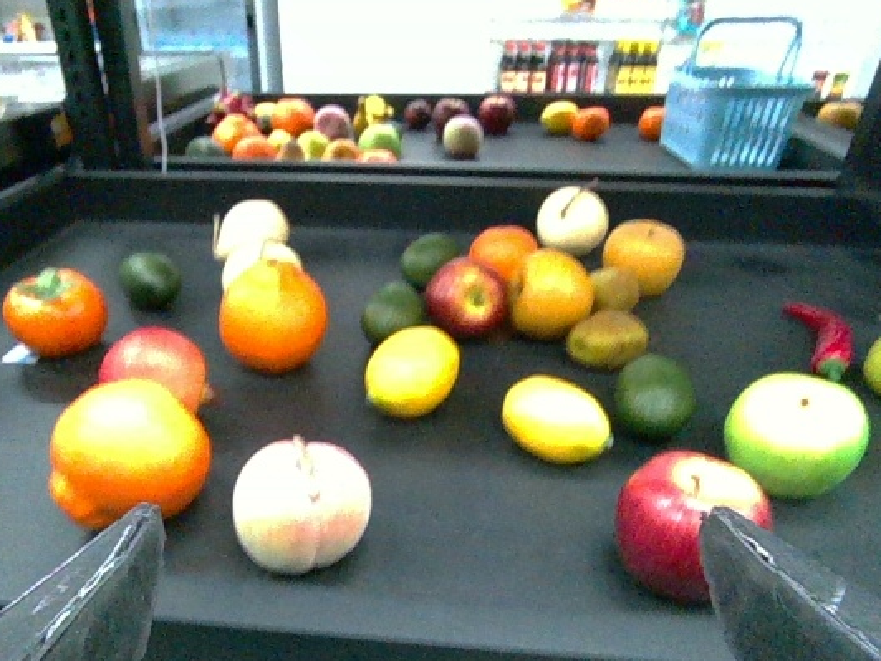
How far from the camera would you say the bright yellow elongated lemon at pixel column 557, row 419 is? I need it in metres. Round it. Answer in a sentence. The bright yellow elongated lemon at pixel column 557, row 419 is at a depth of 0.48m.
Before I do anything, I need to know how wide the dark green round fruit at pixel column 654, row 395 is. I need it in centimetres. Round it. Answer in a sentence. Measured across, the dark green round fruit at pixel column 654, row 395 comes to 6cm.
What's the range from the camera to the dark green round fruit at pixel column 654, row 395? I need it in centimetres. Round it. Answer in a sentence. The dark green round fruit at pixel column 654, row 395 appears at a camera distance of 50cm.
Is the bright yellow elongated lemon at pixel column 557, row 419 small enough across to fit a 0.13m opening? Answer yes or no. Yes.
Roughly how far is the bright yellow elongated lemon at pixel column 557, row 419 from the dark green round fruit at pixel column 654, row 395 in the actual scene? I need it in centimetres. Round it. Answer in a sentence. As the crow flies, the bright yellow elongated lemon at pixel column 557, row 419 to the dark green round fruit at pixel column 654, row 395 is 9cm.
